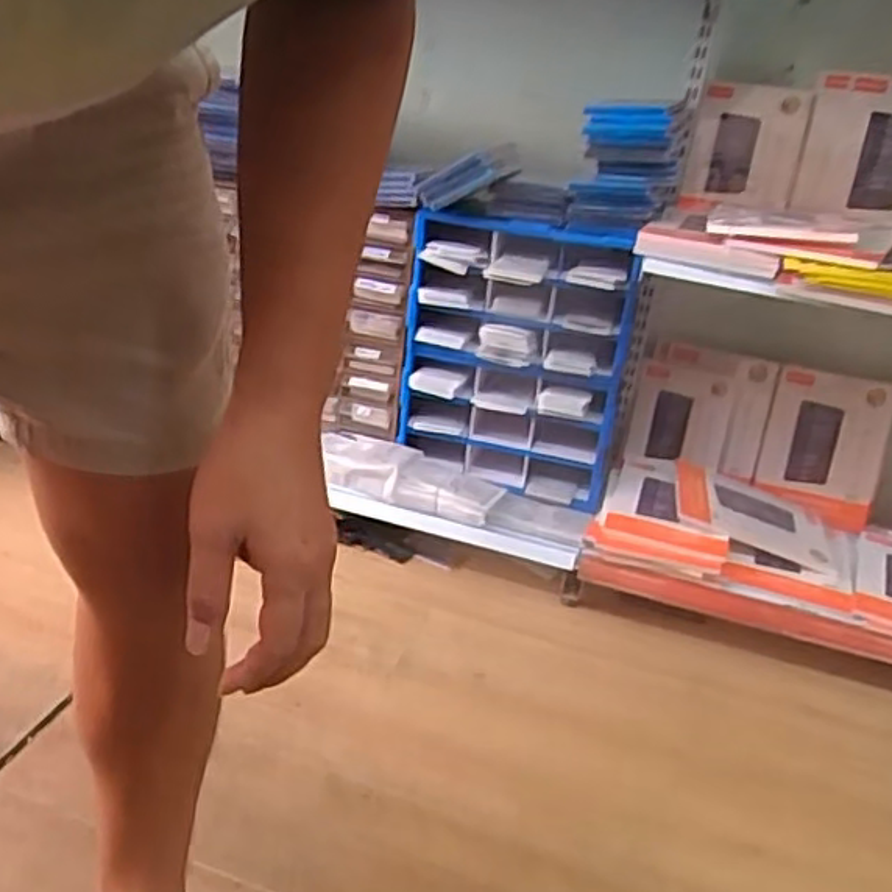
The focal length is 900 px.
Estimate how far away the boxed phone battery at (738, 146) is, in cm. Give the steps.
Endpoints: (761, 84), (735, 206)
True size ≈ 20.0 cm
Size in the image = √((761 − 735)² + (206 − 84)²) = 125 px
Depth = focal length × true size ÷ size in the image = 900 × 20.0 ÷ 125 = 144.0 cm
